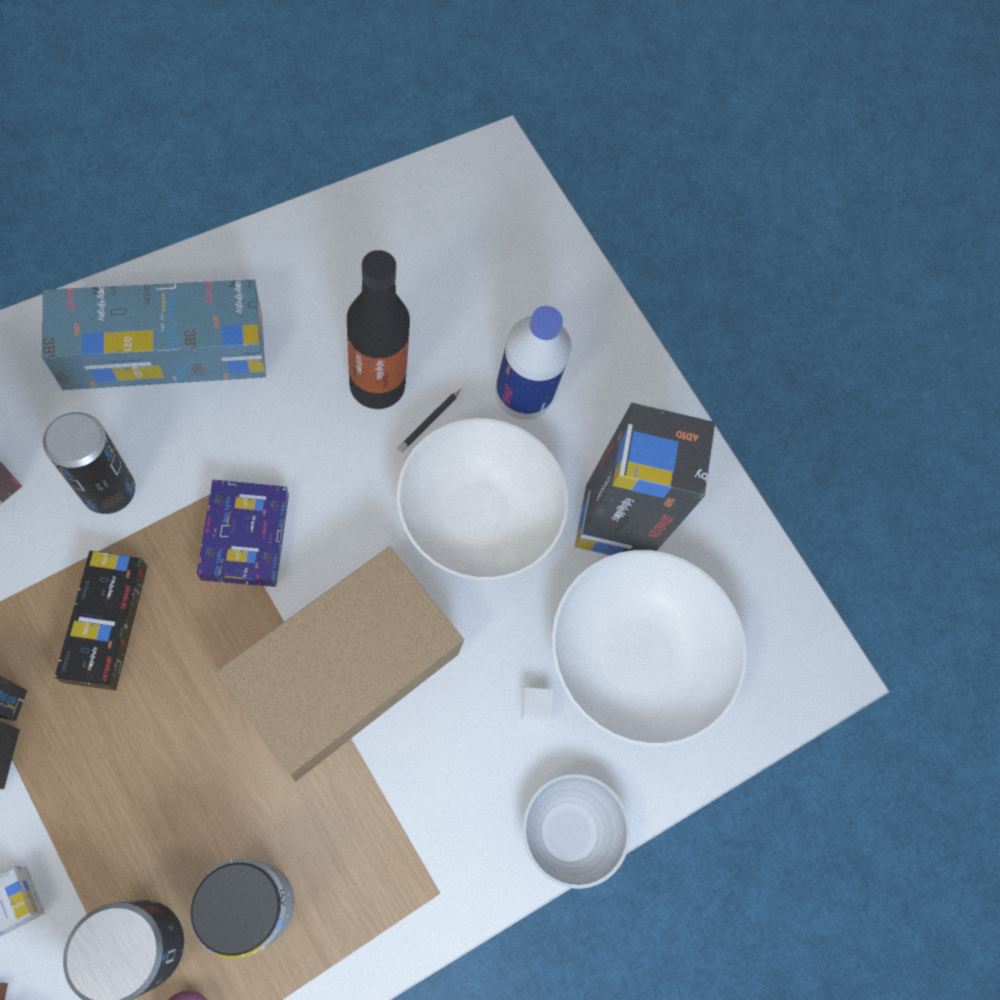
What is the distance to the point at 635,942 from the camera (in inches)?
70.17

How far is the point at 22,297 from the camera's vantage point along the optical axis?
6.749 feet

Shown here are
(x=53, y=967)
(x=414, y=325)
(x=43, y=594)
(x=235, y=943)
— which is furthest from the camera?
(x=414, y=325)

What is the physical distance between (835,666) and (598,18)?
6.349 feet

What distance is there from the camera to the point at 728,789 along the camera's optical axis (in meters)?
1.008

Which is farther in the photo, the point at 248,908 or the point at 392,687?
the point at 392,687

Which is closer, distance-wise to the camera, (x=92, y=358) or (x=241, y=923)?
(x=241, y=923)

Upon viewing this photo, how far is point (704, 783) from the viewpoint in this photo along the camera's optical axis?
100.6 cm

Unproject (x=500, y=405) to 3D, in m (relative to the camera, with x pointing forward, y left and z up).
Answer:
(1.114, -0.001, 0.101)

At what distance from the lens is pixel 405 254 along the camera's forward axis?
3.834 feet

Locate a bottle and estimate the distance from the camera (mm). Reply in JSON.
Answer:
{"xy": [378, 335], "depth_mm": 960}

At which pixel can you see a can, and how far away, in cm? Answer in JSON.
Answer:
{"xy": [123, 950], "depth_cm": 80.1}

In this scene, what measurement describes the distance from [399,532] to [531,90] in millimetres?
1650

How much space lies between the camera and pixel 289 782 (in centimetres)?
96.2

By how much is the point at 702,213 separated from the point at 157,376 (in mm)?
1575

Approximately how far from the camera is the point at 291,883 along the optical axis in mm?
932

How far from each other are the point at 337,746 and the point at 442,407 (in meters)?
0.366

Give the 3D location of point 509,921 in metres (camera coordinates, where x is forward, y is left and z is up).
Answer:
(0.943, -0.009, -0.383)

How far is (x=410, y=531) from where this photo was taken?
39.93 inches
